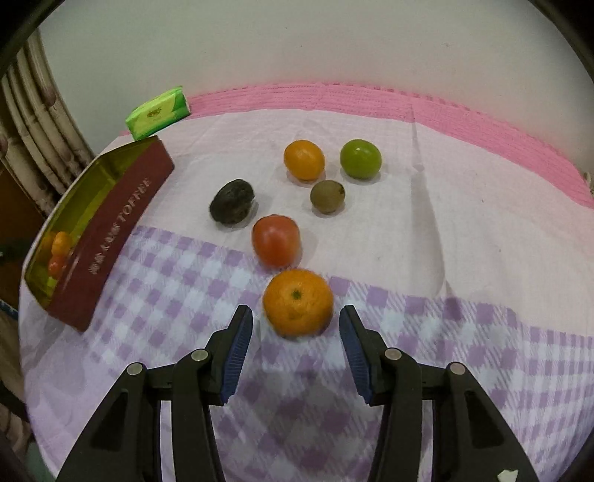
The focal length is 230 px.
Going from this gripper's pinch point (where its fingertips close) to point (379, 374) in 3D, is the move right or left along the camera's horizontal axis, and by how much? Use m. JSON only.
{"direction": "right", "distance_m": 0.028}

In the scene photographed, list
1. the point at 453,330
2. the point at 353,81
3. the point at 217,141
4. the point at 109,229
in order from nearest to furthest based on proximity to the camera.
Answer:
1. the point at 453,330
2. the point at 109,229
3. the point at 217,141
4. the point at 353,81

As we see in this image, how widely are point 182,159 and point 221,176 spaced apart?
9.4 cm

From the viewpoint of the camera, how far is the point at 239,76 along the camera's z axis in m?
0.387

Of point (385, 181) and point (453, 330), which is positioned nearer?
point (453, 330)

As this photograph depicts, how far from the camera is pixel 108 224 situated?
0.164 meters

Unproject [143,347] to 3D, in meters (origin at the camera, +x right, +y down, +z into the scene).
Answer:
(-0.113, 0.071, 0.129)

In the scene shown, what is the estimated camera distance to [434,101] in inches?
11.49

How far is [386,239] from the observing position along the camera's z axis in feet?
0.513

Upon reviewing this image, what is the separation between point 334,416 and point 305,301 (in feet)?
0.223

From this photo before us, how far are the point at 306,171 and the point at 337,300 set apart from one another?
0.109 metres

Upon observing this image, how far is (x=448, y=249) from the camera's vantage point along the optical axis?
14.4 centimetres

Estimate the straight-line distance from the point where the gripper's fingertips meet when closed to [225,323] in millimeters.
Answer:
48

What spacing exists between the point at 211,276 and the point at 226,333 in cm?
7.5

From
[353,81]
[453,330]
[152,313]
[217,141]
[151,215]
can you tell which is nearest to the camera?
[453,330]

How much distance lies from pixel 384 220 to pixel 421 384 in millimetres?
130

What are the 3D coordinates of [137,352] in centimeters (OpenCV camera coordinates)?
(-11.9, 7.6, 12.7)

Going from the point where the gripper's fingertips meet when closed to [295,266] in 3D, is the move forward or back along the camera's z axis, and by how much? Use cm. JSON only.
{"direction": "forward", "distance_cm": 2.5}

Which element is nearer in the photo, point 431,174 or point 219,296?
point 219,296

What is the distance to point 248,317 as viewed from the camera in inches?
4.42

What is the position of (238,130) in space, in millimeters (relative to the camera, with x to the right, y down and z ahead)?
(-81, -166, 278)

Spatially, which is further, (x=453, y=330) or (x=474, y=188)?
(x=474, y=188)

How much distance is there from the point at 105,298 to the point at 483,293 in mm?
313

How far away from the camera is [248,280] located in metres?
0.152

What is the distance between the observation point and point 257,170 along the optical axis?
0.217 meters

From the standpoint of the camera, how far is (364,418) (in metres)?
0.097

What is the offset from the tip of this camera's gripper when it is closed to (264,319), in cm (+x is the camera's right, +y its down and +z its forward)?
(-2.1, 0.6, 0.7)
